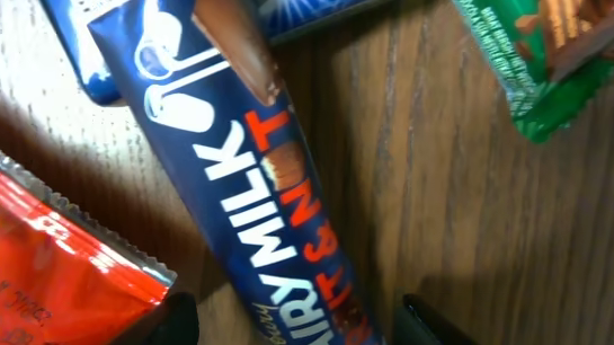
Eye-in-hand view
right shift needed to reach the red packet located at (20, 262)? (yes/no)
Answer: no
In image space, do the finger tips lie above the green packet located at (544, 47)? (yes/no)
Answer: no
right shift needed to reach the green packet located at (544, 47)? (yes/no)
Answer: yes
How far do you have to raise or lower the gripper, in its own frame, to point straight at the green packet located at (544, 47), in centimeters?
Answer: 6.4 up
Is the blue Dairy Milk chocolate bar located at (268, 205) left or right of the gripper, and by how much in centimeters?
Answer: 0.4 left
